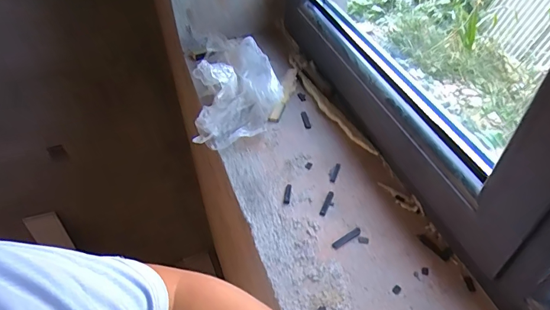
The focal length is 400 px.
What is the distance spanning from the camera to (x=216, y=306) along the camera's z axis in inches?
12.32

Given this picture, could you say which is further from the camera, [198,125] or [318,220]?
[198,125]

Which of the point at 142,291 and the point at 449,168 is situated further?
the point at 449,168

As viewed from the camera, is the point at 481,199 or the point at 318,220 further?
the point at 318,220

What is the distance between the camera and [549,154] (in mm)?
331

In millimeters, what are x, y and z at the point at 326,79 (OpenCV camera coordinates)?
(99, -145, 764)

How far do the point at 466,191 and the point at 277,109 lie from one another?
0.347 metres

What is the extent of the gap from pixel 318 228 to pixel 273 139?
0.181 metres

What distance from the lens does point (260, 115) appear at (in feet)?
2.146

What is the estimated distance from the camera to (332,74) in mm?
755

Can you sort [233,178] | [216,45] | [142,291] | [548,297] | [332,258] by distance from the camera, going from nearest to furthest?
[142,291] < [548,297] < [332,258] < [233,178] < [216,45]

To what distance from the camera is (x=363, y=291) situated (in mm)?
475

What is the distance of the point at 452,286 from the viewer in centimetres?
47.4

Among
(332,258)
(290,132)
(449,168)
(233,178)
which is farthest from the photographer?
(290,132)

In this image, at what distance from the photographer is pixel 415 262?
498 mm

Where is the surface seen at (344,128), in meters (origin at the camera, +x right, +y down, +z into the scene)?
(0.117, -0.044, 0.670)

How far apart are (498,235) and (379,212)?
0.568 feet

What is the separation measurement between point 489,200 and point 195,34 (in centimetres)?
65.2

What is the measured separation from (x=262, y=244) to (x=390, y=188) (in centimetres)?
20.4

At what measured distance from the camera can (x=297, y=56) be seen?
0.804 metres

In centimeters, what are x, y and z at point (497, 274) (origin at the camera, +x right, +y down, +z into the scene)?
(23.9, 12.8, 42.8)

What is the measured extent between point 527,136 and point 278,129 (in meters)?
0.390

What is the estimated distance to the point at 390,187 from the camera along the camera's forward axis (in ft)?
1.907
